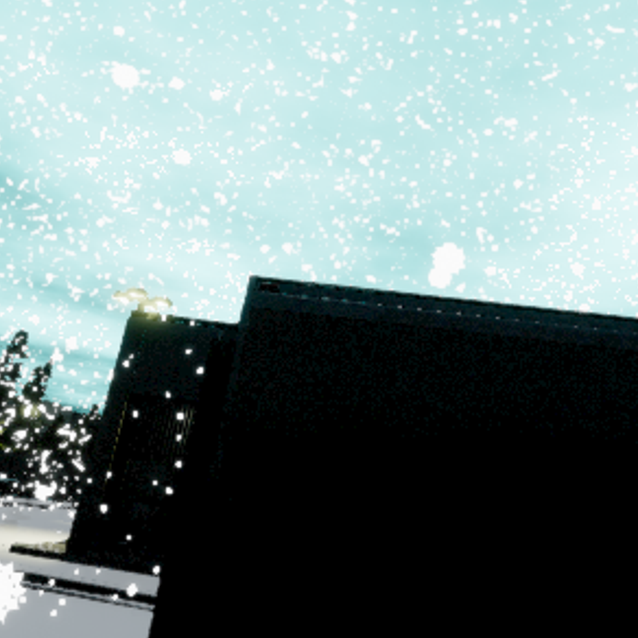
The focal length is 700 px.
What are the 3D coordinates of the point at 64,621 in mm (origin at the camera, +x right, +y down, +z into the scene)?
(-5010, 5674, 15586)

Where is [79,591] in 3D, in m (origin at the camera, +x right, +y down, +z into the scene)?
(-5.91, 6.38, 19.38)

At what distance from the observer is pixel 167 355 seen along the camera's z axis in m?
25.3

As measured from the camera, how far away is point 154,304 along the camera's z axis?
1259 inches

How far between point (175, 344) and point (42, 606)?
1003 cm

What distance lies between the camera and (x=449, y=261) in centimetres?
371

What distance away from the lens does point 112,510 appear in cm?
2420

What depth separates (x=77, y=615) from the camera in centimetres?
1658

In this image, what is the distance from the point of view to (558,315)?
16.0 ft

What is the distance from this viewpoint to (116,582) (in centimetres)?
2071

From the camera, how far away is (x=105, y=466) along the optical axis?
79.9 ft

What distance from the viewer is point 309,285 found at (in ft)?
16.7

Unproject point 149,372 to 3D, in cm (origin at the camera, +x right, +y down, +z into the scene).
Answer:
(-581, 150, 2522)
